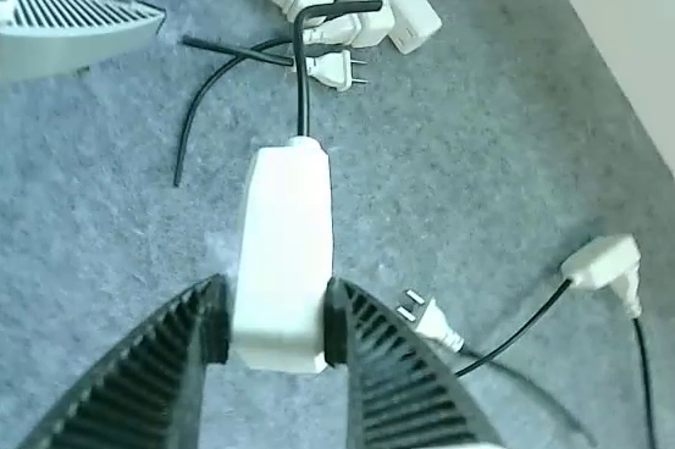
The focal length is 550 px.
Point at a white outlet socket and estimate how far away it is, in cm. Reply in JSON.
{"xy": [285, 249], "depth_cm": 13.8}
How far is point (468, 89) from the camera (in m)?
0.39
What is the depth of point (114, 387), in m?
0.09
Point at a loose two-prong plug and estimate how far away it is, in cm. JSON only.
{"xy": [333, 72], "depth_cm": 33.7}
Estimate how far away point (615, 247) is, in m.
0.38
